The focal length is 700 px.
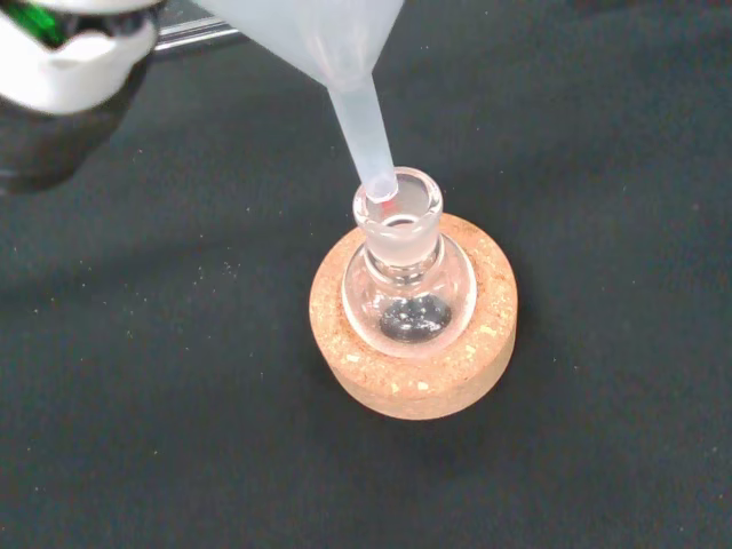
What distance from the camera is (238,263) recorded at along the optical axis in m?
0.32

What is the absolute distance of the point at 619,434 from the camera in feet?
0.84

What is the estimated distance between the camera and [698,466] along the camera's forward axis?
0.25 metres

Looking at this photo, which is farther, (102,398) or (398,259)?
(102,398)

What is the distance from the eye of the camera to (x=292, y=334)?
11.70 inches

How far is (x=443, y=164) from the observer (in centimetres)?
32.8

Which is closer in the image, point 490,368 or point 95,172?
point 490,368

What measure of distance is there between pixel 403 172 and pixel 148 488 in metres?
0.16

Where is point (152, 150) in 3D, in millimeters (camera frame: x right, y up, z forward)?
(-111, 64, 361)

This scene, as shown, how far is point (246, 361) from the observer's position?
294mm

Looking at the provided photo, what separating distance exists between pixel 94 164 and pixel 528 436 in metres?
0.25

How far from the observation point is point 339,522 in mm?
257

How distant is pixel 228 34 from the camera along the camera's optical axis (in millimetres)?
394

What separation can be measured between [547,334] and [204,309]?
0.15m

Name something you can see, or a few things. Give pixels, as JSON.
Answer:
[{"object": "small clear round-bottom flask", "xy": [406, 287]}, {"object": "cork ring", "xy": [416, 382]}]

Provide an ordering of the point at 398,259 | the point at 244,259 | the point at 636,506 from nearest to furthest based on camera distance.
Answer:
the point at 398,259 → the point at 636,506 → the point at 244,259

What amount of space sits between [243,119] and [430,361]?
7.08 inches

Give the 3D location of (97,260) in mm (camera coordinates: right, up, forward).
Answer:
(-128, 7, 332)
